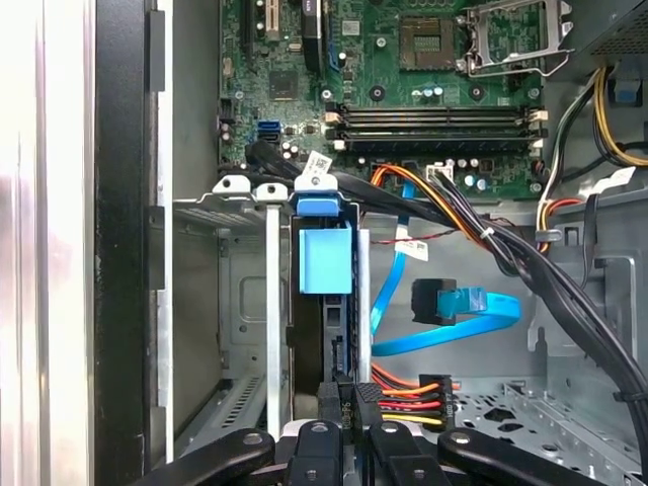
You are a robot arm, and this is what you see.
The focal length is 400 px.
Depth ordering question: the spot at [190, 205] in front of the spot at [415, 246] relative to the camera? yes
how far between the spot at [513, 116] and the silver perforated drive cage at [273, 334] Roughly 9.7 inches in a straight line.
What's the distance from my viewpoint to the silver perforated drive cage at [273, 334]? Approximately 6.6 inches.
